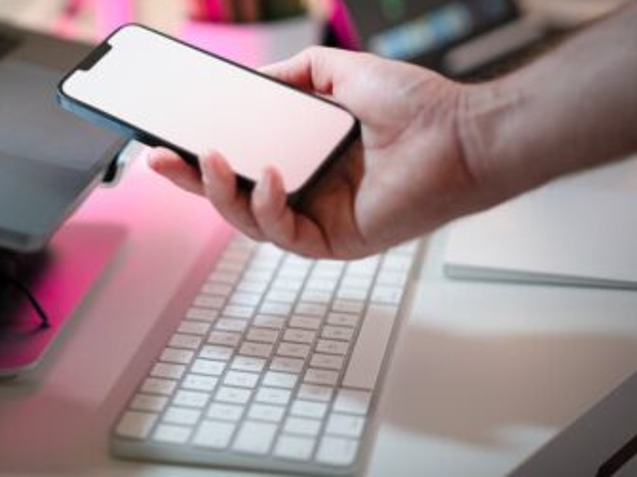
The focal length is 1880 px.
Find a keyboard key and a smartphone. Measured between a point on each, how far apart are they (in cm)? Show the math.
Keyboard key: pixel (369, 348), depth ≈ 90.4 cm
Smartphone: pixel (206, 109), depth ≈ 92.6 cm
Offset across the image ≈ 13.8 cm
Depth offset = 92.6 - 90.4 = 2.2 cm
Distance = sqrt(offset across the image^2 + depth offset^2) = sqrt(13.8^2 + 2.2^2) = 14.0 cm
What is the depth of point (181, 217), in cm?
109.0
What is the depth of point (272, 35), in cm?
121.2
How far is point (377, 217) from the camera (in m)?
0.914
